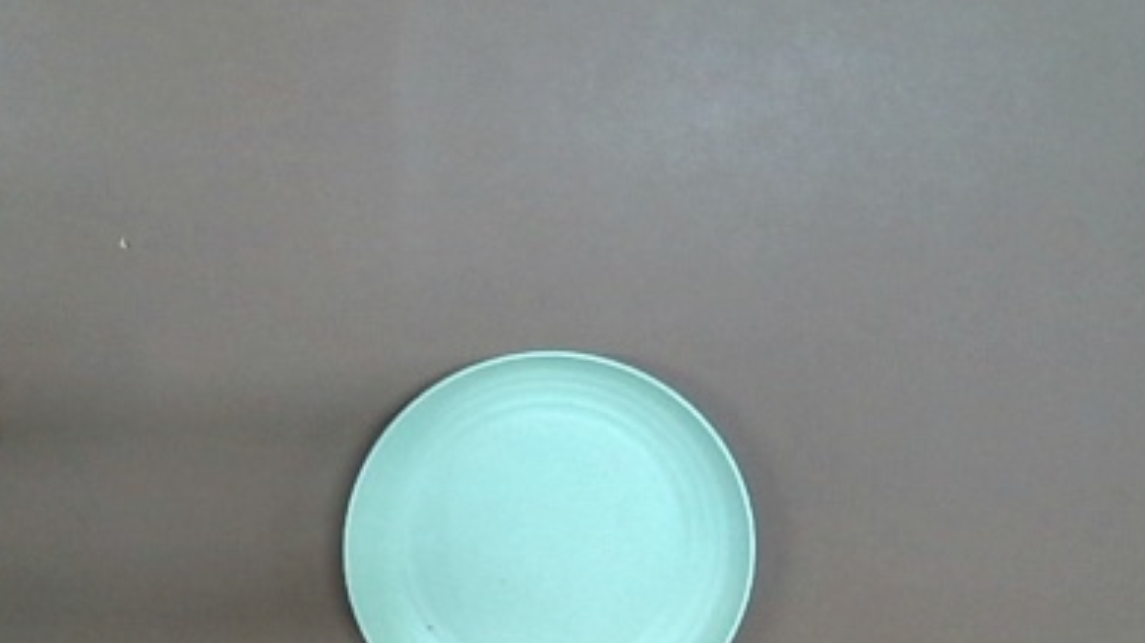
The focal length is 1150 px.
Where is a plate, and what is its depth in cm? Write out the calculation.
Position in the image: (547, 541)
Edges: (343, 548), (753, 548)
Span in pixels = 753 − 343 = 410 px
Actual span ≈ 22.4 cm
Depth = focal length × actual span / span in pixels = 1150 × 22.4 / 410 = 62.8 cm
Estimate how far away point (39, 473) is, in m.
0.639
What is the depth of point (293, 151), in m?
0.600
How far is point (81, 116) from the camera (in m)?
0.596
